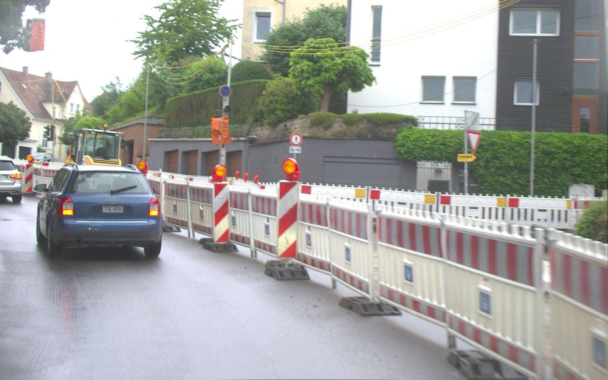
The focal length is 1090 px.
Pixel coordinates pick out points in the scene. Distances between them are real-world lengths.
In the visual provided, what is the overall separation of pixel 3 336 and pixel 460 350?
3.84m

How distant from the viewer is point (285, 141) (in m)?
38.7

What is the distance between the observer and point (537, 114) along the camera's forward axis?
1496 inches

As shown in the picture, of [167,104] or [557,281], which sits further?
[167,104]

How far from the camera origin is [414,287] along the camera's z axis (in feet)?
33.1

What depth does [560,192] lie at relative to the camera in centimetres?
3481

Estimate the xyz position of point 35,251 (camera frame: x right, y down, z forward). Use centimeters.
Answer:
(-431, 105, 1757)

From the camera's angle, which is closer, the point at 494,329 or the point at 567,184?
the point at 494,329

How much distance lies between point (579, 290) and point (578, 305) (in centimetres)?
20

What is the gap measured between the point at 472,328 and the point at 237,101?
3109cm

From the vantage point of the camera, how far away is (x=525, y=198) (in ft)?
109

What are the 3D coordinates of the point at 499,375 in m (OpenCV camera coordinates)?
(1.40, 1.33, 7.68)

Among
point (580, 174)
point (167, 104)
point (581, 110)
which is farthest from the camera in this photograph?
point (167, 104)

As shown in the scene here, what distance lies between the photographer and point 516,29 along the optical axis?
3823 cm

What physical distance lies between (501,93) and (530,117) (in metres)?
1.33

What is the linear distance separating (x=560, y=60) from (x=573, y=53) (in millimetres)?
520

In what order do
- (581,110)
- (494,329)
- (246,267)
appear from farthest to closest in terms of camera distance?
(581,110) > (246,267) > (494,329)

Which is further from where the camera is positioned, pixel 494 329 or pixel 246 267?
pixel 246 267

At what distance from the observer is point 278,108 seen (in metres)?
39.2

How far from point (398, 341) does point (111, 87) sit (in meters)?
68.3

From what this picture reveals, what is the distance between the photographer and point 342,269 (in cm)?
1301

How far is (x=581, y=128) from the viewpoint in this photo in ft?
124

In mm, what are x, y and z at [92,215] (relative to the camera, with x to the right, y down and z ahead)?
(-3013, 423, 15625)
